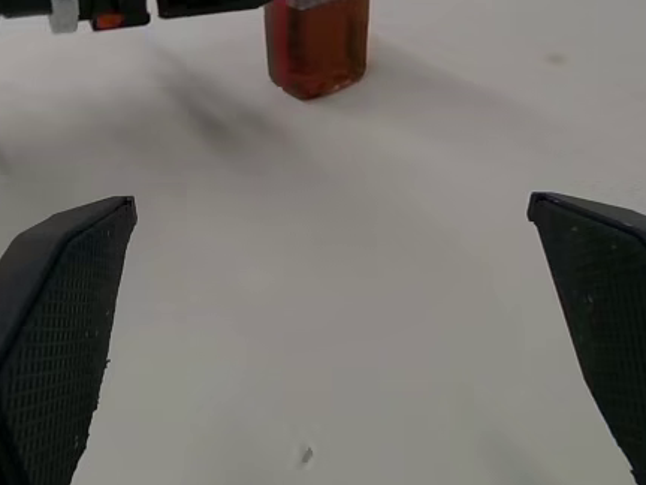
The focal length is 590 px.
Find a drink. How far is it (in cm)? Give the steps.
Pixel: (317, 45)
Opposite edges: (268, 52), (366, 40)
Span in pixels = sqrt((366 - 268)^2 + (52 - 40)^2) = 99 px
Actual span: about 5.8 cm
Distance from the camera = focal length * actual span / span in pixels = 590 * 5.8 / 99 = 34.6 cm
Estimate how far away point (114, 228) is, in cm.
9.3
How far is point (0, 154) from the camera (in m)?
0.33
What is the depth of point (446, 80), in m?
0.36
